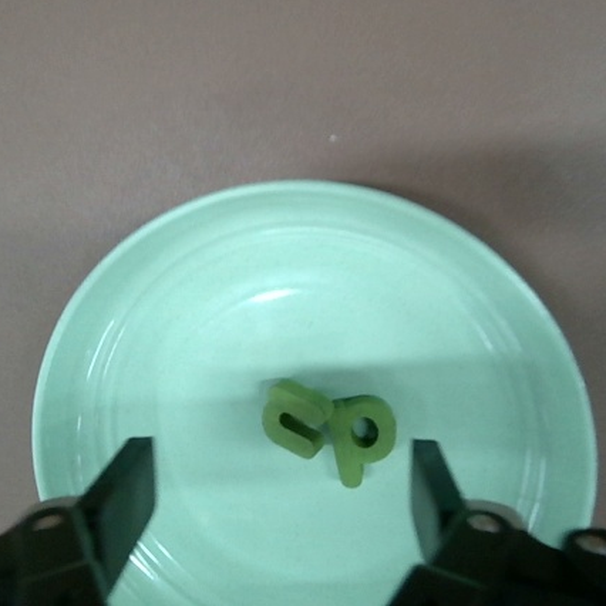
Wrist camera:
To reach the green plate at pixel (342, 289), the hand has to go right.
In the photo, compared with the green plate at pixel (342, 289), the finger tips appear lower.
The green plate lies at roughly 20.5 cm from the camera.
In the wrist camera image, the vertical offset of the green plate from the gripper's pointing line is 5.1 cm up.
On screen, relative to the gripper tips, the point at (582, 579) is lower.
